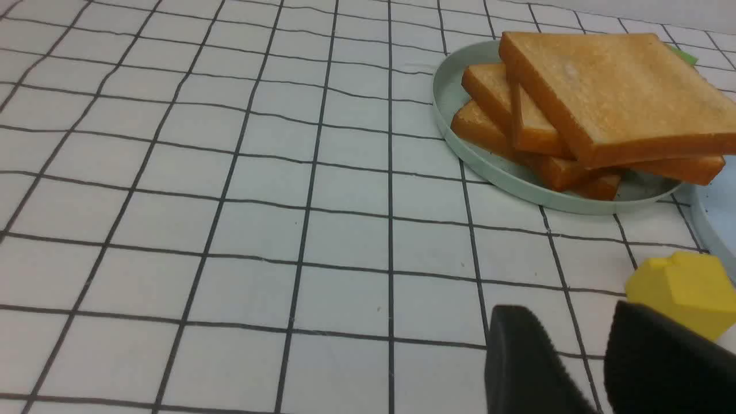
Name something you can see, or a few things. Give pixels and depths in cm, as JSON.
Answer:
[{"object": "toast", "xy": [609, 92], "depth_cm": 30.3}]

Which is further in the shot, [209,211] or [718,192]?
[718,192]

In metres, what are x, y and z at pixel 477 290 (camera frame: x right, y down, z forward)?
(0.056, 0.040, 0.271)

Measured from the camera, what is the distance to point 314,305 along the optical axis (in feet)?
0.827

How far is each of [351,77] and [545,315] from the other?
225 mm

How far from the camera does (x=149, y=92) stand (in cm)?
34.7

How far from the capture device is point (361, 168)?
0.324 meters

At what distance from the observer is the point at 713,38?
21.20 inches

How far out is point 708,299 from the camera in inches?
9.49

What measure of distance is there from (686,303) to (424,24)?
327mm

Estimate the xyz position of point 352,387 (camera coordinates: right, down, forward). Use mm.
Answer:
(-8, 76, 226)

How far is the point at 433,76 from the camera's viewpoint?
1.229 ft

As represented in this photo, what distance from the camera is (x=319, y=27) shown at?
437 millimetres

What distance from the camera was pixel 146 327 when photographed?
23.2cm

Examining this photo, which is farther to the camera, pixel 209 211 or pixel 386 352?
pixel 209 211

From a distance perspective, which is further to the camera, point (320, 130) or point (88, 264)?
point (320, 130)

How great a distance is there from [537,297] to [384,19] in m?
0.299

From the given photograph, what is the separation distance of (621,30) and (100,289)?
0.513m
